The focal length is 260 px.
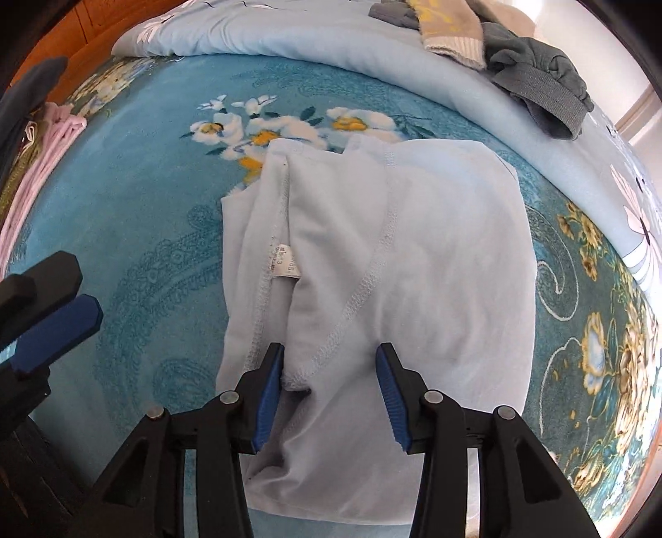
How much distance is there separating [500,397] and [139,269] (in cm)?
24.8

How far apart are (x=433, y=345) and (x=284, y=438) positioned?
0.082m

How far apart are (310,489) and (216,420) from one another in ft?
0.252

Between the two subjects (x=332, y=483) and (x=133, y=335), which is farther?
(x=133, y=335)

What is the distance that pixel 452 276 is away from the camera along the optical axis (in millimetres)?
119

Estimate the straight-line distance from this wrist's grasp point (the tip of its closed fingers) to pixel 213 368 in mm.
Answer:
72

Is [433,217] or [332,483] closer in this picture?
[332,483]

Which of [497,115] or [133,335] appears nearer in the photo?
[133,335]

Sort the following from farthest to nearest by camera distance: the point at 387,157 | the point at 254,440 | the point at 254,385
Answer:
the point at 387,157, the point at 254,385, the point at 254,440

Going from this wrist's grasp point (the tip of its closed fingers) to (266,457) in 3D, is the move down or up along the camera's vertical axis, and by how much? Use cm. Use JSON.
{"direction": "down", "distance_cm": 4.9}

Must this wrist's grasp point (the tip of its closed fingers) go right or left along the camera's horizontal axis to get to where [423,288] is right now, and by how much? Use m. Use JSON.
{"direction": "right", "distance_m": 0.044}

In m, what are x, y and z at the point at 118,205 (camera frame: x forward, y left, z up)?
(0.164, 0.195, 0.072)

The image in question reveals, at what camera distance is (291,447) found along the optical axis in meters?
0.098

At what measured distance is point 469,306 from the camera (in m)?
0.115

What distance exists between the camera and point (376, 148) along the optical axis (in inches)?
6.07

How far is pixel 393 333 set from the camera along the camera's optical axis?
112 mm

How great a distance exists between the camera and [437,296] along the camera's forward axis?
116mm

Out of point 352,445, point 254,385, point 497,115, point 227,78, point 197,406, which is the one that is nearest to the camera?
point 254,385

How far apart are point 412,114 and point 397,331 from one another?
0.214 m

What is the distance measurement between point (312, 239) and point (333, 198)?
2.7cm

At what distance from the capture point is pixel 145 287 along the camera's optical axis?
0.146 meters

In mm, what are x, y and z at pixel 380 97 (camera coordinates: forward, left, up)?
(207, -53, 192)

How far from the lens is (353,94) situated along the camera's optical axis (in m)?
0.206

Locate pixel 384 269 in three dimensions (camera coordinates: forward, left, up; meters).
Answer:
(0.116, -0.025, 0.006)

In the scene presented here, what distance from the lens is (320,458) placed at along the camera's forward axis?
10.1 centimetres

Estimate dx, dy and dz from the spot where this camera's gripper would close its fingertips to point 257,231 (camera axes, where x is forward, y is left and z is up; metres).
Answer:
(0.001, 0.040, 0.064)

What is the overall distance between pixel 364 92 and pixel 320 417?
0.284 meters
